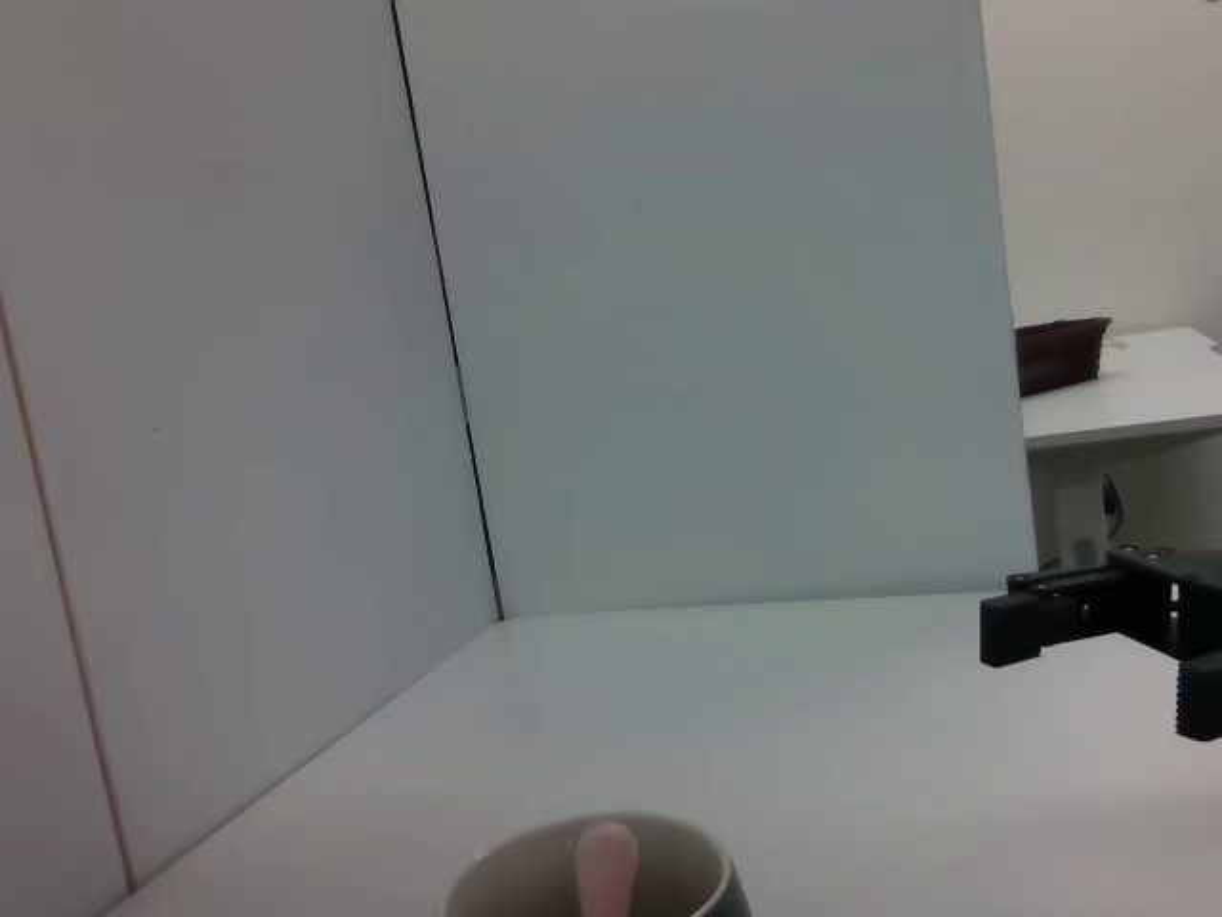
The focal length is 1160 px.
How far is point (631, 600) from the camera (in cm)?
88.6
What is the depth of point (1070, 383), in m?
1.939
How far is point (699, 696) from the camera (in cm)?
67.6
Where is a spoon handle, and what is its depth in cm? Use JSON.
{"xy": [606, 870], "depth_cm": 33.3}
